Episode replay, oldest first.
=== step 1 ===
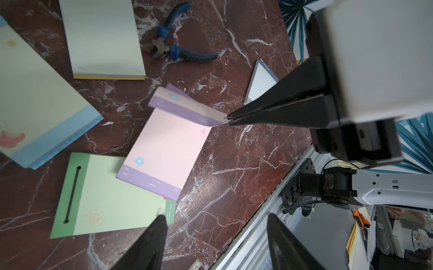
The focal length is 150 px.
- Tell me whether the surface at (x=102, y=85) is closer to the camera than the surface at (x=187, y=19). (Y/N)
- Y.
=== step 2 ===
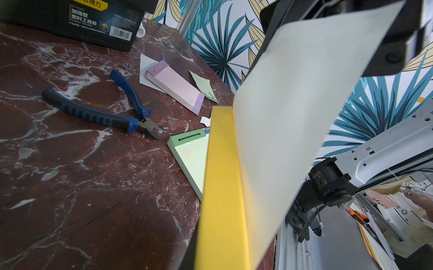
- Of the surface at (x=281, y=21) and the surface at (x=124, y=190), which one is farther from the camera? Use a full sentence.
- Looking at the surface at (x=124, y=190) and the surface at (x=281, y=21), the one further back is the surface at (x=124, y=190).
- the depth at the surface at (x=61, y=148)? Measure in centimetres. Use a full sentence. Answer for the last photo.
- The z-distance from the camera to the surface at (x=61, y=148) is 17.7 centimetres.
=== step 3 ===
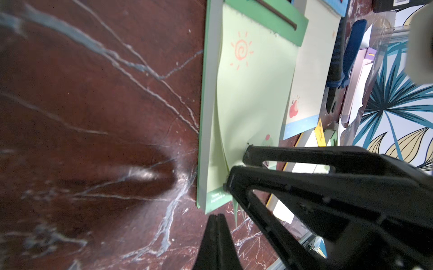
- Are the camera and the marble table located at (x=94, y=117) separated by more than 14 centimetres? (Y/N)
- N.
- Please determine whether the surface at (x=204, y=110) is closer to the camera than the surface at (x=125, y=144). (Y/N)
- N.
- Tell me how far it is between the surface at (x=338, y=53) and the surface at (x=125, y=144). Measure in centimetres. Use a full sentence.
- Measured point to point, the surface at (x=338, y=53) and the surface at (x=125, y=144) are 26.4 centimetres apart.
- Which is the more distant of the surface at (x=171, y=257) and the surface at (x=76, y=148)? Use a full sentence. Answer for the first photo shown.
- When the surface at (x=171, y=257) and the surface at (x=76, y=148) are compared by camera distance, the farther is the surface at (x=171, y=257).
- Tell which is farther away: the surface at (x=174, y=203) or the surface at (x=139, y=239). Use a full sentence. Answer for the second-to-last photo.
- Ranking the surface at (x=174, y=203) and the surface at (x=139, y=239) by depth, the farther comes out as the surface at (x=174, y=203).
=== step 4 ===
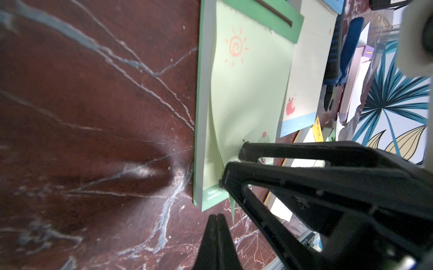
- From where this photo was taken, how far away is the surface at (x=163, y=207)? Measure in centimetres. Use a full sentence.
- Seen from the camera, the surface at (x=163, y=207) lies at a depth of 10.7 centimetres.
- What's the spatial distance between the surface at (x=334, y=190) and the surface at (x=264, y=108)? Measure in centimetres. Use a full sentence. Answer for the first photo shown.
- As the crow flies, the surface at (x=334, y=190) to the surface at (x=264, y=108) is 38.5 centimetres.
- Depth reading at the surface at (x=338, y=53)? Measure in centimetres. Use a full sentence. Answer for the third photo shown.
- The surface at (x=338, y=53) appears at a camera distance of 19.9 centimetres.
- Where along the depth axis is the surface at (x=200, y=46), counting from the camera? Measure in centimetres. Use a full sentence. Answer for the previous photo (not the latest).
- From the look of it, the surface at (x=200, y=46) is 9.2 centimetres from the camera.
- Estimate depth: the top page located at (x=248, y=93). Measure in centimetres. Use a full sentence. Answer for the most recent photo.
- In camera coordinates, the top page located at (x=248, y=93) has a depth of 11.3 centimetres.
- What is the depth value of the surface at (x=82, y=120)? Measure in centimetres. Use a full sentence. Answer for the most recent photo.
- The camera sees the surface at (x=82, y=120) at a depth of 6.8 centimetres.
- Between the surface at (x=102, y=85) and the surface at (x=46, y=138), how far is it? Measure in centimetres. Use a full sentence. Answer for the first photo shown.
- The distance from the surface at (x=46, y=138) to the surface at (x=102, y=85) is 9.2 centimetres.
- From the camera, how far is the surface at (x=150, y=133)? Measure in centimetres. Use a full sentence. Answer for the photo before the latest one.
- Along the camera's viewing axis, the surface at (x=150, y=133) is 8.6 centimetres out.
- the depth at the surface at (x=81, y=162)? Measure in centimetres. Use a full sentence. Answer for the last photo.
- The estimated depth of the surface at (x=81, y=162) from the camera is 7.1 centimetres.
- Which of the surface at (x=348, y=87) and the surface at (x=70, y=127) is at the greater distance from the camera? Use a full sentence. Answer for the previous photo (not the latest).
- Out of the surface at (x=348, y=87) and the surface at (x=70, y=127), the one further from the camera is the surface at (x=348, y=87).
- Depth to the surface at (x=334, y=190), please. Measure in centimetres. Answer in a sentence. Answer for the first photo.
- The distance from the camera to the surface at (x=334, y=190) comes out to 37.2 centimetres.
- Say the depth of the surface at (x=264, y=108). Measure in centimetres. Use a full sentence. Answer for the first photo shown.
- From the look of it, the surface at (x=264, y=108) is 12.2 centimetres from the camera.
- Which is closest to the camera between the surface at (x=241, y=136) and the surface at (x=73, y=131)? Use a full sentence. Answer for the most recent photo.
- The nearer to the camera, of the surface at (x=241, y=136) and the surface at (x=73, y=131), is the surface at (x=73, y=131).
